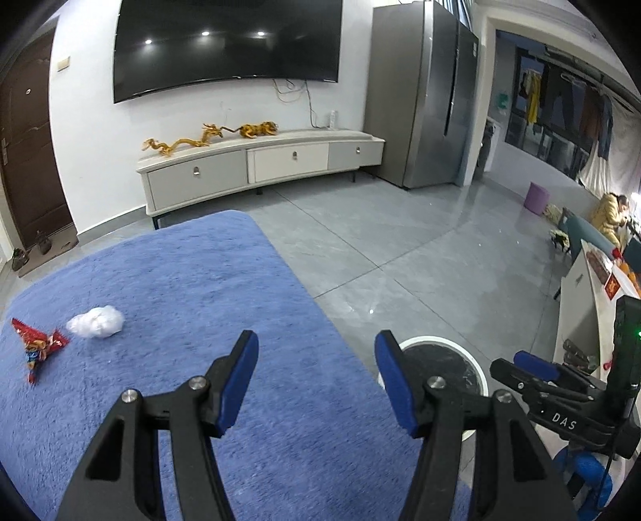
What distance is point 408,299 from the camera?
3.124 ft

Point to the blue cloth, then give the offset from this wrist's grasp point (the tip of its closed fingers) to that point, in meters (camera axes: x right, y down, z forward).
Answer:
(224, 288), offset (-0.111, -0.012, 0.151)

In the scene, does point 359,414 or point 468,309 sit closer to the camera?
point 359,414

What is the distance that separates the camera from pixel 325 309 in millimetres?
890

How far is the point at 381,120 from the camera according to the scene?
177.4 cm

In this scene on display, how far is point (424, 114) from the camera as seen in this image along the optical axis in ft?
4.806

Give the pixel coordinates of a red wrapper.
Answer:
[38, 347]

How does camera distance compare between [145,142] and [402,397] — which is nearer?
[402,397]

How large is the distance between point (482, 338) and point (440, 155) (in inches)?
69.51

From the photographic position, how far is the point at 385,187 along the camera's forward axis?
76.52 inches

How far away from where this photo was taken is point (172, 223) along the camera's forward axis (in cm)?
129.7

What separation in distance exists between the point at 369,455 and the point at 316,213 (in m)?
1.398

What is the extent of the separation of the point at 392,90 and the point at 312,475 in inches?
87.70

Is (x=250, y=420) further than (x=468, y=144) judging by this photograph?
No

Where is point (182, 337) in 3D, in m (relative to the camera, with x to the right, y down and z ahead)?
(-0.140, 0.070, 0.223)

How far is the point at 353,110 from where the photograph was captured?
181.7 centimetres

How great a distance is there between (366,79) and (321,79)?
55.1cm

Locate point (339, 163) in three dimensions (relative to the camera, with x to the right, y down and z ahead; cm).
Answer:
(17.1, -80.2, 172.5)

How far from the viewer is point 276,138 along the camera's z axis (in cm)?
138.6
